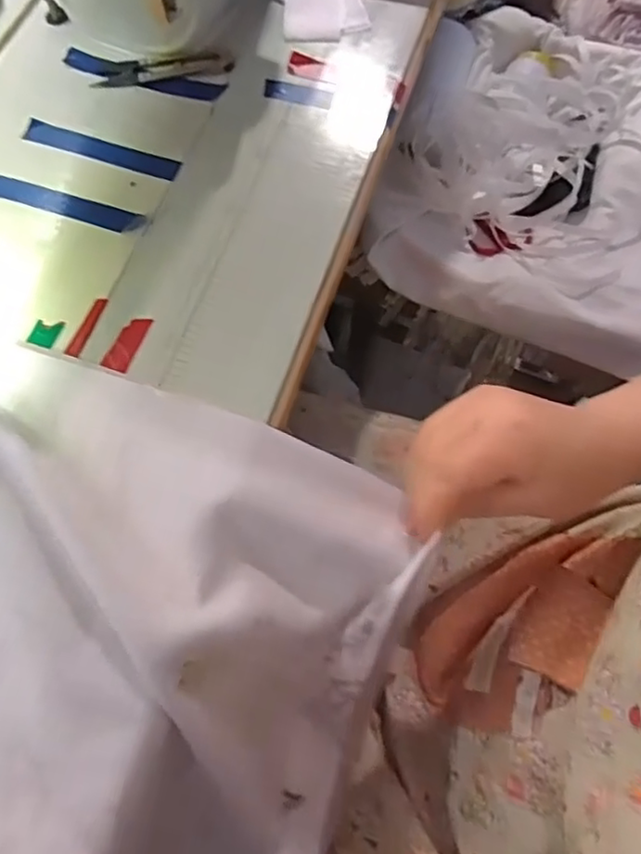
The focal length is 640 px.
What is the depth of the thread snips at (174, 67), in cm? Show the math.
Endpoints: (97, 79), (234, 62)
Physical span ≈ 10.1 cm
Span in pixels = √((234 − 97)² + (79 − 62)²) = 138 px
Distance = focal length × physical span ÷ span in pixels = 640 × 10.1 ÷ 138 = 46.8 cm
